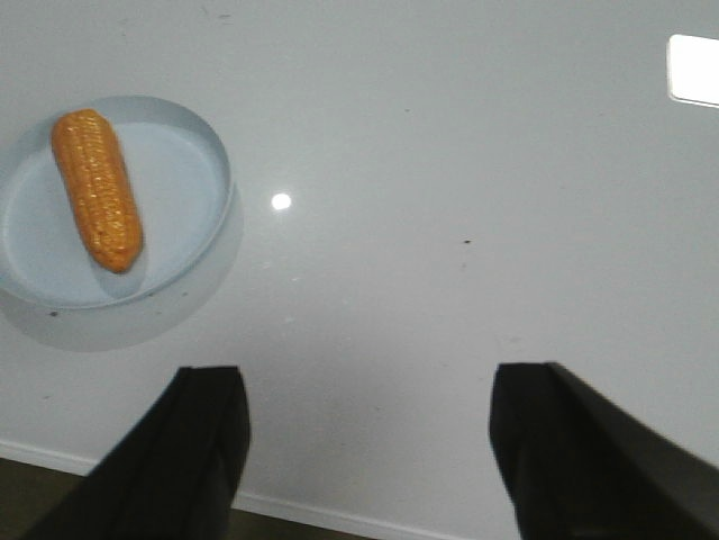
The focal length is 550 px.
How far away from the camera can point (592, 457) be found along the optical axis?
8.5 cm

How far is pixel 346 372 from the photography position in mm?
369

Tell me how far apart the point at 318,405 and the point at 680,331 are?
251 mm

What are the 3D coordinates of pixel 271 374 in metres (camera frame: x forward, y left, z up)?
(0.369, 0.056, -0.078)

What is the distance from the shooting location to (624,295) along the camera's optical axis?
39.3 cm

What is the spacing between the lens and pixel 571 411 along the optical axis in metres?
0.09

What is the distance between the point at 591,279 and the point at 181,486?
1.226 ft

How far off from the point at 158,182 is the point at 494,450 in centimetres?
38.4

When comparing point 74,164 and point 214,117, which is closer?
point 74,164

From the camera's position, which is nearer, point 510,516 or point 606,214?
point 510,516

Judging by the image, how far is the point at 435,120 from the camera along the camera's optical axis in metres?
0.46

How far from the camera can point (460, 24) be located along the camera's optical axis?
51.0 cm

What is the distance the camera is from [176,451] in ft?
0.28

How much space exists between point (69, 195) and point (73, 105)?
124 millimetres

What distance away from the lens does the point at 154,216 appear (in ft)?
1.38

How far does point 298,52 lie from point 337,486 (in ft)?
1.18

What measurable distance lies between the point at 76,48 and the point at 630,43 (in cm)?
49.5

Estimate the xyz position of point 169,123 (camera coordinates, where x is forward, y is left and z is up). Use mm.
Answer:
(456, 153, 109)

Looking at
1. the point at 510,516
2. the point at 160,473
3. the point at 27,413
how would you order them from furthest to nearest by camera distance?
the point at 27,413 → the point at 510,516 → the point at 160,473

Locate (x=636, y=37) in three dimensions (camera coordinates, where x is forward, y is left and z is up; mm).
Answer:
(503, -253, 197)

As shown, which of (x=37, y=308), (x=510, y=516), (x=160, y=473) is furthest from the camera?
(x=37, y=308)

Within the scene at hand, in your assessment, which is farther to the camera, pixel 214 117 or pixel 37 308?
pixel 214 117

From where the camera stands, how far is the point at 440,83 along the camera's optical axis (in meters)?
0.48
